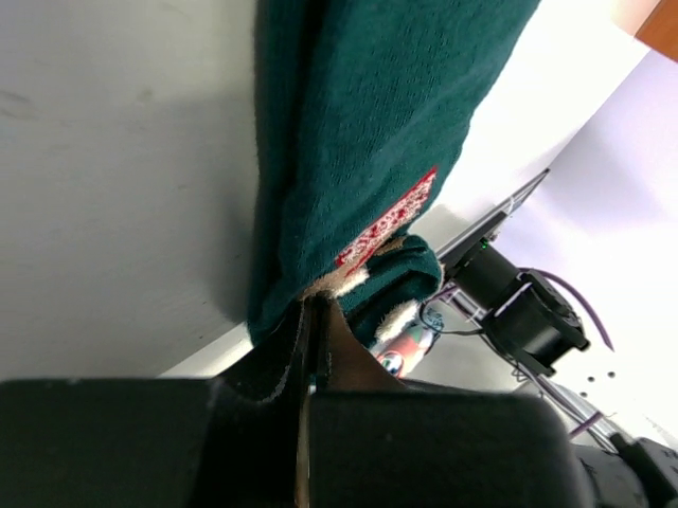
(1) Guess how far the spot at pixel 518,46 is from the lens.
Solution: 14.5 centimetres
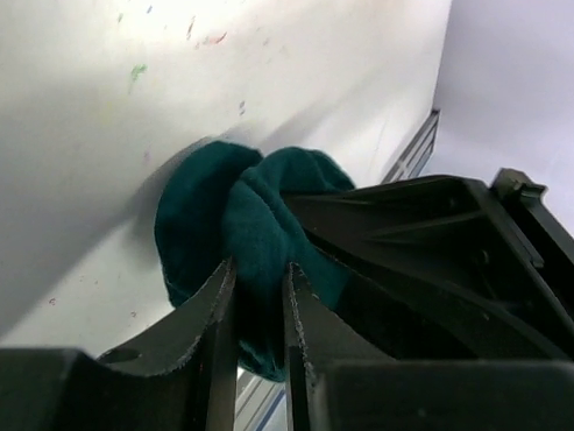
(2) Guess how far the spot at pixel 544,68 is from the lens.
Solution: 58.0 centimetres
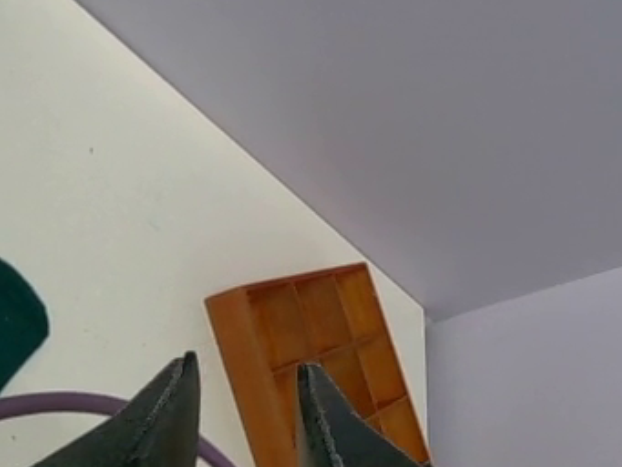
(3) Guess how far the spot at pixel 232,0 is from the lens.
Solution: 67.8 centimetres
